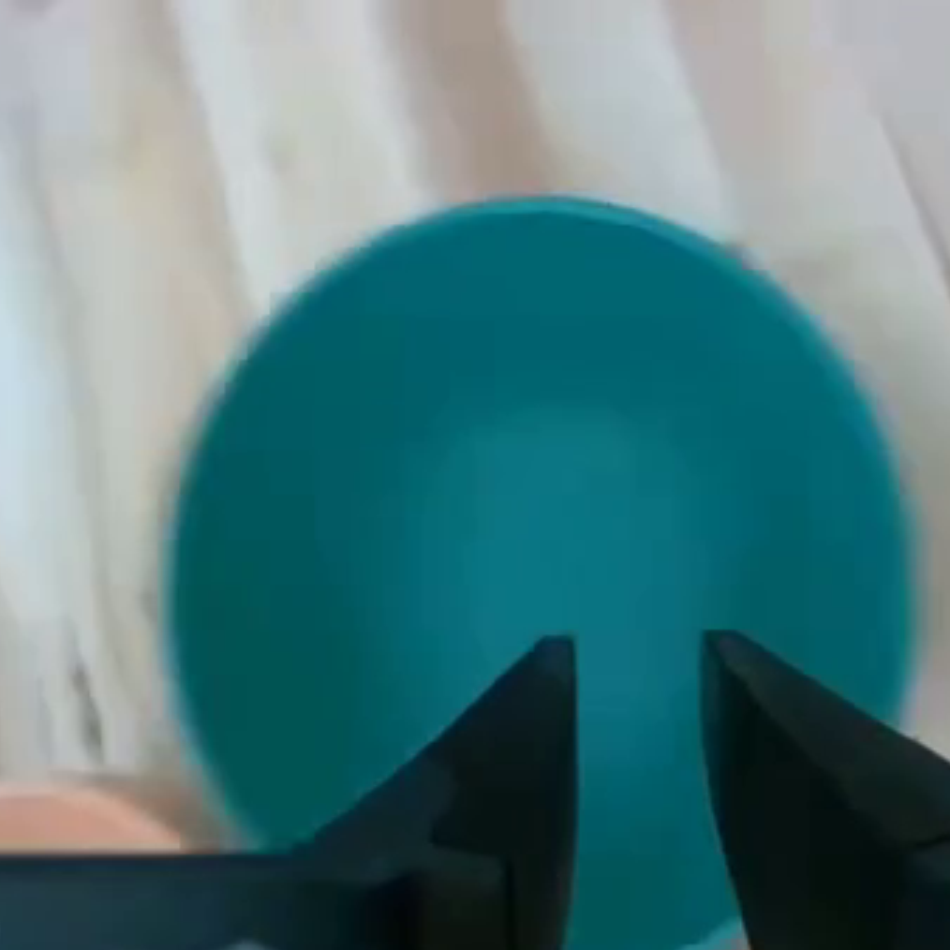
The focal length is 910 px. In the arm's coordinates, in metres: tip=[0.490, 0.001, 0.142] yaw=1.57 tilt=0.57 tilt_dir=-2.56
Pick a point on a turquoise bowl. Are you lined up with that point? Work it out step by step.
Turquoise bowl: at (512, 510)
Going straight down, the gripper lands at: (764, 645)
Offset right in the picture ≈ -0.062 m
Offset up in the picture ≈ 0.036 m
Picture right, in the arm's axes = (cos(yaw), sin(yaw)) = (cos(1.57), sin(1.57)) = (0.001, 1.000)
Picture up, in the arm's axes = (-sin(yaw), cos(yaw)) = (-1.000, 0.001)
Move = offset right × picture right + offset up × picture up = -0.062 × (0.001, 1.000) + 0.036 × (-1.000, 0.001) = (-0.036, -0.062) m
New position = tip + move = (0.490, 0.001) + (-0.036, -0.062) = (0.454, -0.061) m
Distance to move = √((-0.036)² + (-0.062)²) = 0.072 m
Lined up (within 0.02 m)? 0.072 ≥ 0.02, so no
